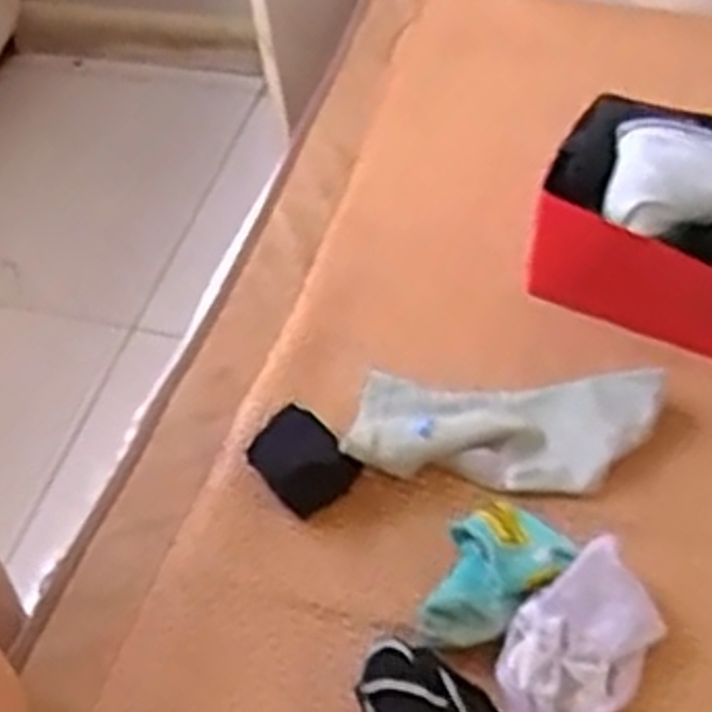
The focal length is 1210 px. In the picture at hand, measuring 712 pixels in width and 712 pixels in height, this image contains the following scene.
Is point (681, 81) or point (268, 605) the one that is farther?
point (681, 81)

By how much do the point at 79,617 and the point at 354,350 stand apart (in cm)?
26.1

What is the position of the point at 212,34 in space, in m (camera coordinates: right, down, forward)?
(-0.212, -0.474, 1.756)

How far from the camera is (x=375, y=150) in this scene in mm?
953

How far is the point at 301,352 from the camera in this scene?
0.83 meters

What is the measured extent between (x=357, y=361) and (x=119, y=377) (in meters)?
0.76

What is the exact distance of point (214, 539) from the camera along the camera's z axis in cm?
73.3

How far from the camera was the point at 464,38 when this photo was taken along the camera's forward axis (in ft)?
3.47

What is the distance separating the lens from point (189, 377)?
82.4cm

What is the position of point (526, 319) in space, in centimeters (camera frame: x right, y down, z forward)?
(11.9, -2.6, 86.1)

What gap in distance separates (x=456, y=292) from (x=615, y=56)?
31.0 cm

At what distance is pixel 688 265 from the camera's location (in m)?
0.77

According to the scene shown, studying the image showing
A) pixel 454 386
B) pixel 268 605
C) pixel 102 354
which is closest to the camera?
pixel 268 605

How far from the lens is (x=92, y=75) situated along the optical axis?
5.976 feet

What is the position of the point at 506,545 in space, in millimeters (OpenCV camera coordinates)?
(84, 107, 701)

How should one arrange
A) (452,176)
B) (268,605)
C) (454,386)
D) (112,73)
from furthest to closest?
(112,73) > (452,176) > (454,386) > (268,605)

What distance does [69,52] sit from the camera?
1.82 m

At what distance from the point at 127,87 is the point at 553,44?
3.083ft

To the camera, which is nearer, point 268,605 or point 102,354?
point 268,605

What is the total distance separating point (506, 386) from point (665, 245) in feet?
0.45

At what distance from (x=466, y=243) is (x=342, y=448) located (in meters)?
0.22

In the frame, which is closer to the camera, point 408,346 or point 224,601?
point 224,601

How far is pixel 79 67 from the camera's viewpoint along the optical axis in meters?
1.83
